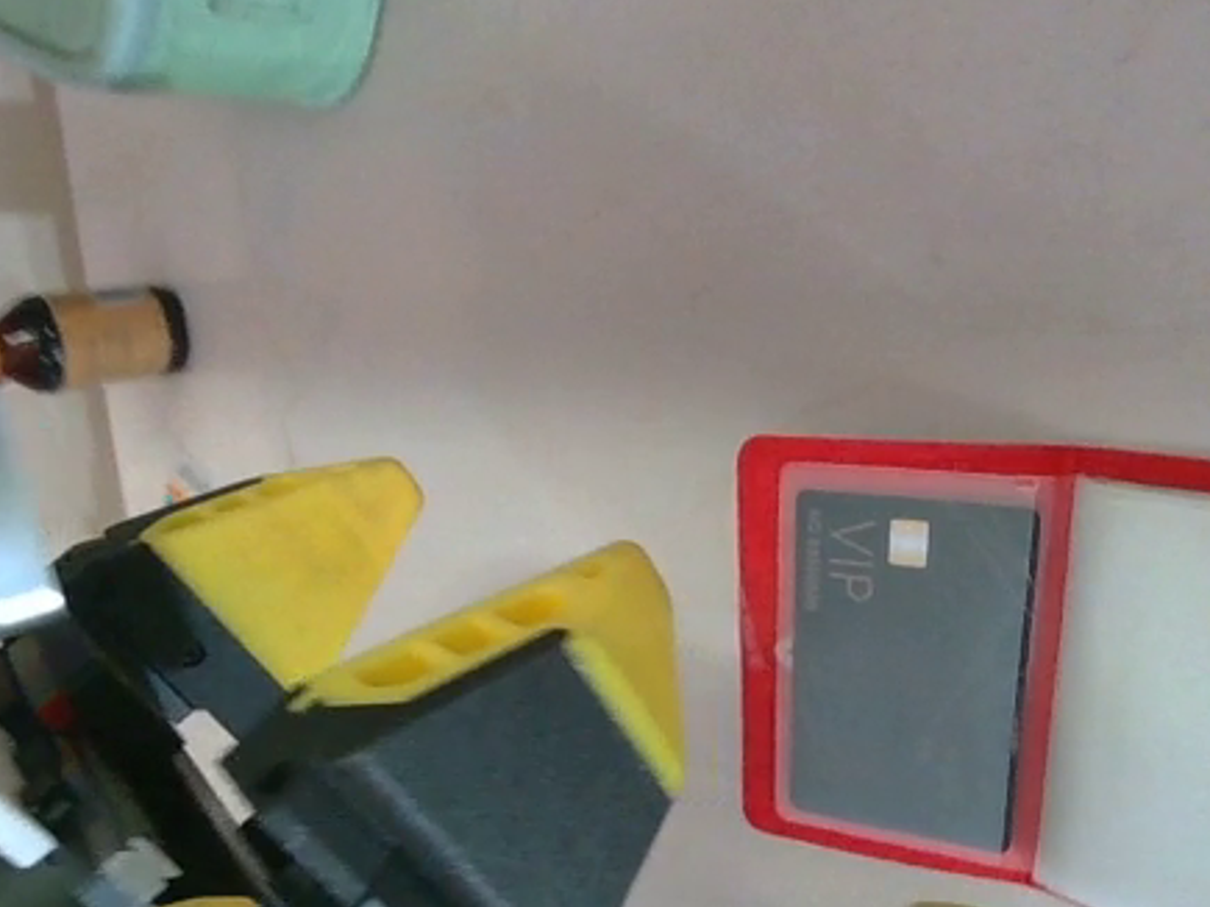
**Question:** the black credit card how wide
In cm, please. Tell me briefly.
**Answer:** roughly 5 centimetres

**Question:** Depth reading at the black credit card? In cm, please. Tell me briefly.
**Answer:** Looks like 25 centimetres.

